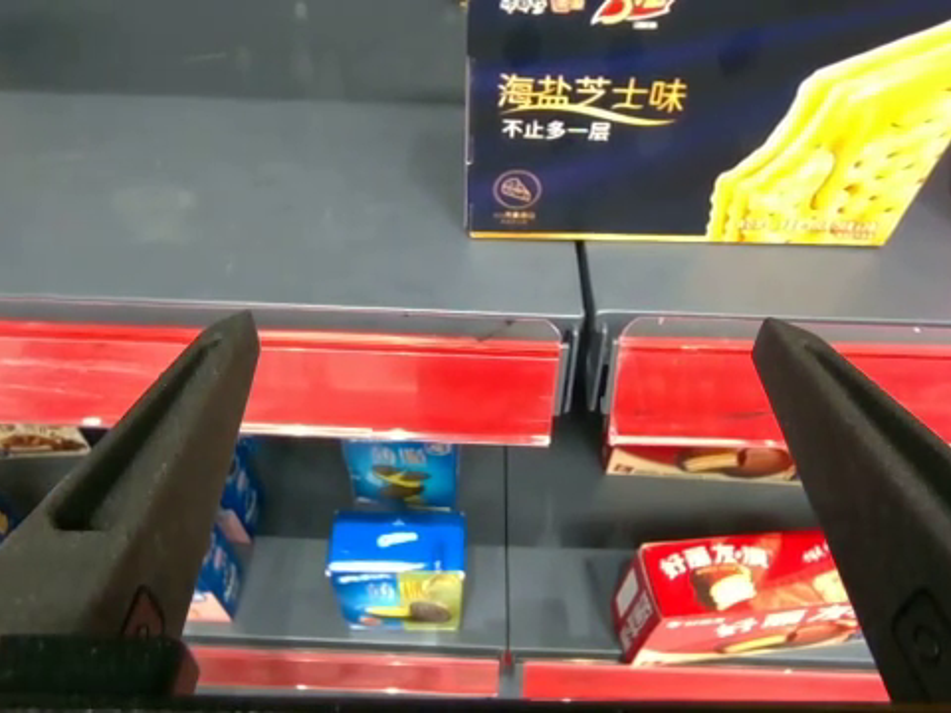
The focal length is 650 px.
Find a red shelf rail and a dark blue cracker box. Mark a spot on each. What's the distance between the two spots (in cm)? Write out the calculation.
Red shelf rail: at (460, 389), depth: about 23.0 cm
Dark blue cracker box: at (218, 585), depth: about 51.7 cm
Difference in the image plane: about 25.8 cm
Depth difference = 51.7 - 23.0 = 28.7 cm
Straight-line distance = sqrt(difference in the image plane^2 + depth difference^2) = sqrt(25.8^2 + 28.7^2) = 38.6 cm
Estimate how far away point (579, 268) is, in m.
0.247
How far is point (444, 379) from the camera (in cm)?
22.8
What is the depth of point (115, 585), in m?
0.071
